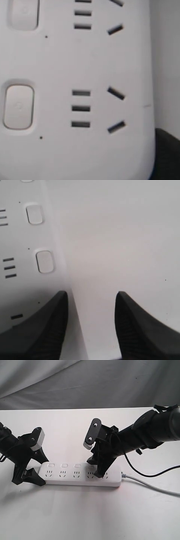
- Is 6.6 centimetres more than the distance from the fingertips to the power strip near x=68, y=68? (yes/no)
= yes
